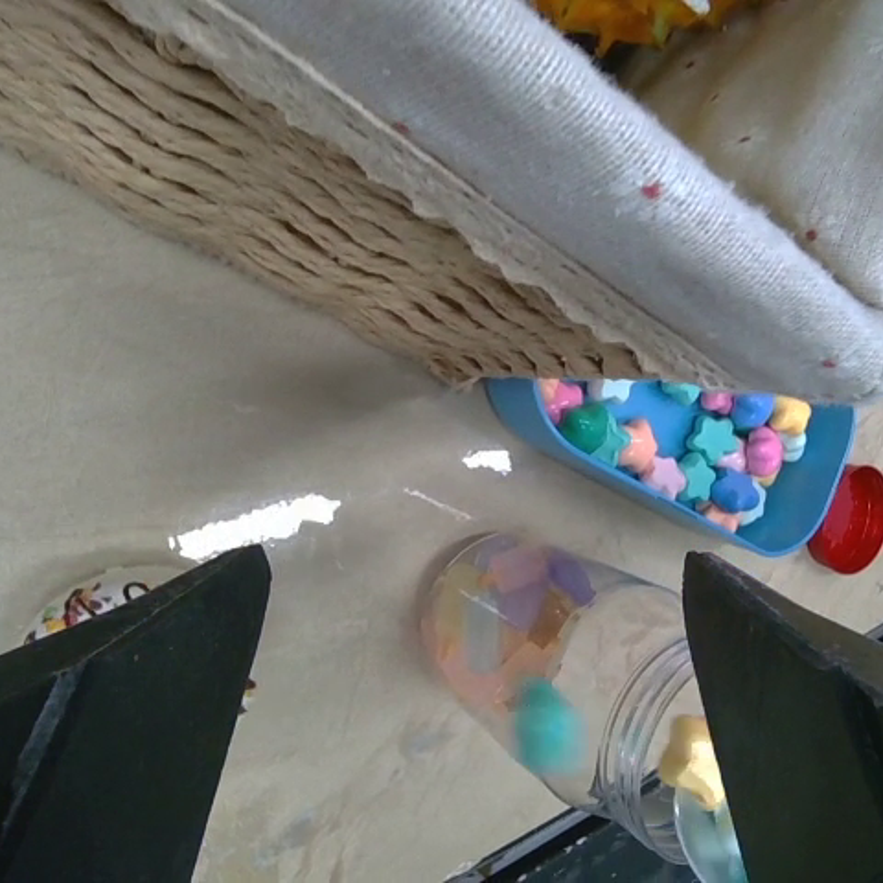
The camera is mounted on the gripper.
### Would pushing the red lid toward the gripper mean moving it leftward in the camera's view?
yes

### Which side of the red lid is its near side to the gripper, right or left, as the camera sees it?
left

